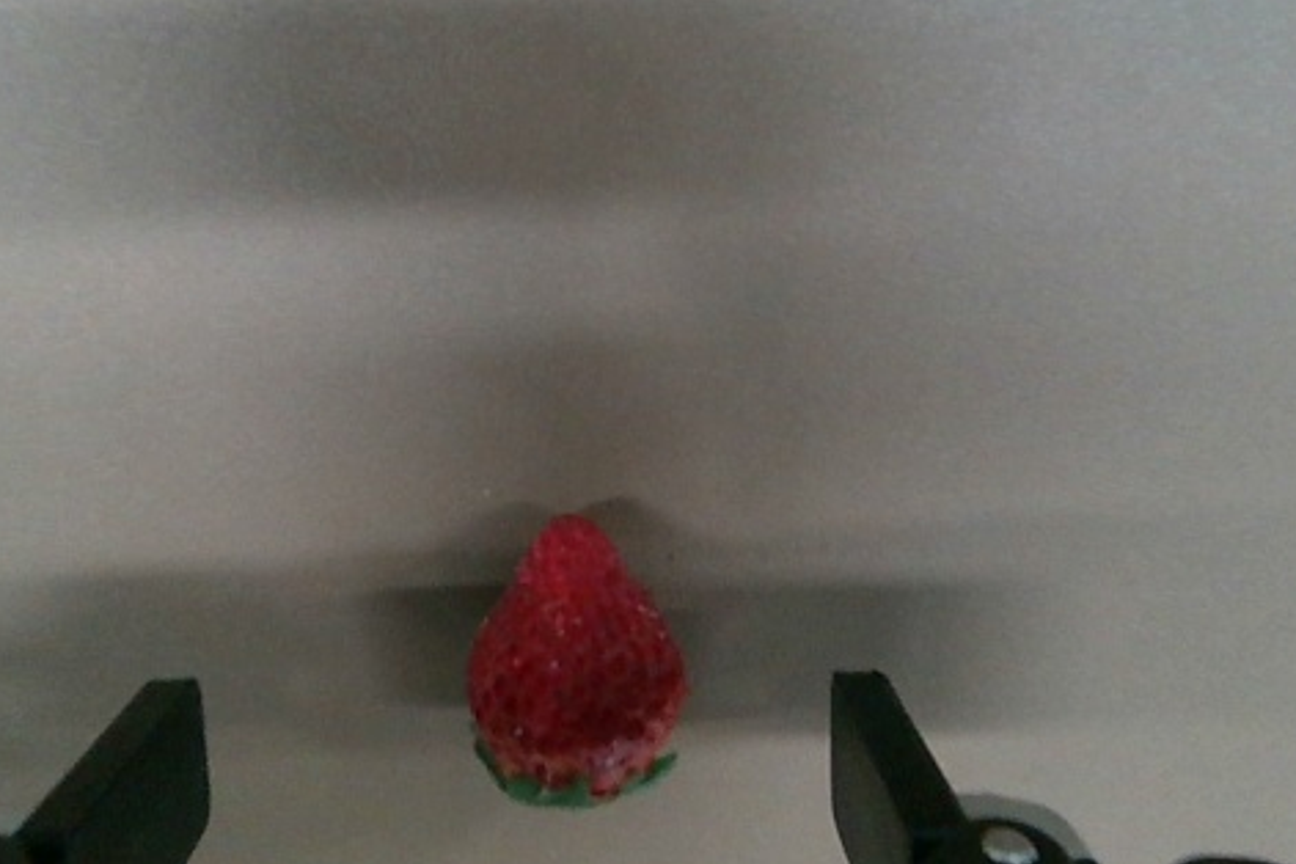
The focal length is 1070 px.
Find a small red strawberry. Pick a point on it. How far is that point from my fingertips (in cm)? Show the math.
Where the fingertips would meet: pixel (520, 691), depth: about 16.4 cm
Small red strawberry: pixel (573, 670), depth: about 14.4 cm
Ahead = object depth - fingertip depth = 14.4 - 16.4 = -2.0 cm
Right of the fingertips: about 0.9 cm
Down from the fingertips: about -1.0 cm
Straight-line distance = sqrt(ahead^2 + right^2 + down^2) = sqrt((-2.0)^2 + 0.9^2 + (-1.0)^2) = 2.4 cm
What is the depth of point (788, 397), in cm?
14.9
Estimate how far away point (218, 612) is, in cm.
16.5
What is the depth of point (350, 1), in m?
0.136
